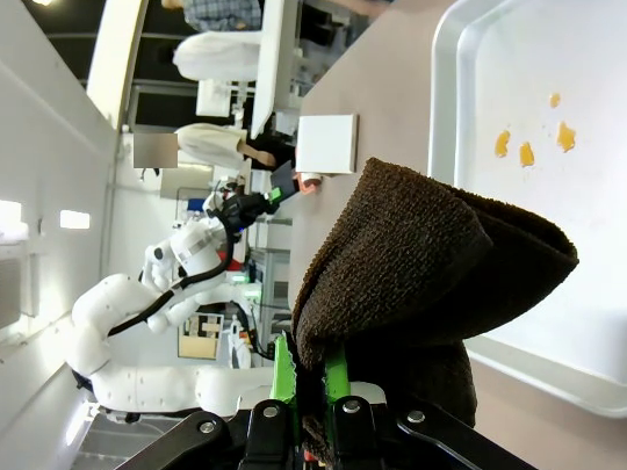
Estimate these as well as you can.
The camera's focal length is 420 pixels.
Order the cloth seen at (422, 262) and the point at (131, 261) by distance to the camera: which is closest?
cloth seen at (422, 262)
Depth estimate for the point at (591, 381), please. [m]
0.239
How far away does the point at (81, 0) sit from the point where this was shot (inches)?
167.8
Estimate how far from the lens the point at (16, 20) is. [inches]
88.3
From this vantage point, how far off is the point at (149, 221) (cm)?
526.7
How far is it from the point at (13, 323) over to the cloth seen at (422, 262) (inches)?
139.8
